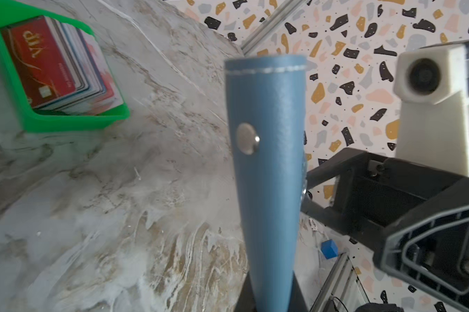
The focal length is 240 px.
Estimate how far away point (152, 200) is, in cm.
30.2
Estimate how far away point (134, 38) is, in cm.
41.2
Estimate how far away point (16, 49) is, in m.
0.242
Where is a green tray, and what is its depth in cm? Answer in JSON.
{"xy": [4, 11], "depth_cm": 23.7}
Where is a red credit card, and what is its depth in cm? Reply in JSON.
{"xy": [46, 76], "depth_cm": 24.1}
